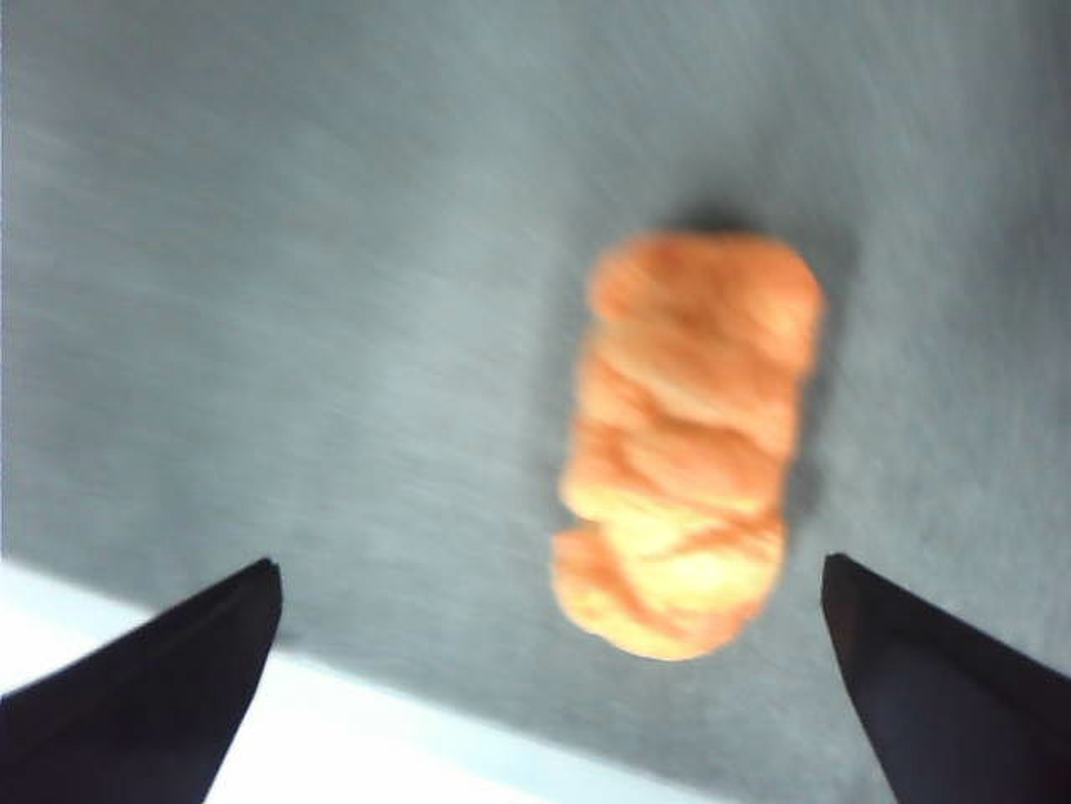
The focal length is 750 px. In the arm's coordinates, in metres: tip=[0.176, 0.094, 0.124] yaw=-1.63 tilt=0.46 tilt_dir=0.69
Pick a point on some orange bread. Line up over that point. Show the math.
Orange bread: pixel (688, 444)
Going straight down, the gripper lands at: (637, 508)
Offset right in the picture: about 0.013 m
Offset up in the picture: about 0.017 m
Picture right, in the arm's axes = (cos(yaw), sin(yaw)) = (cos(-1.63), sin(-1.63)) = (-0.059, -0.998)
Picture up, in the arm's axes = (-sin(yaw), cos(yaw)) = (0.998, -0.059)
Move = offset right * picture right + offset up * picture up = 0.013 * (-0.059, -0.998) + 0.017 * (0.998, -0.059) = (0.016, -0.014) m
Goal = tip + move = (0.176, 0.094) + (0.016, -0.014) = (0.192, 0.080) m
Distance to move = sqrt(0.016^2 + (-0.014)^2) = 0.021 m
Lined up before the move (within 0.02 m)? 0.021 >= 0.02, so no
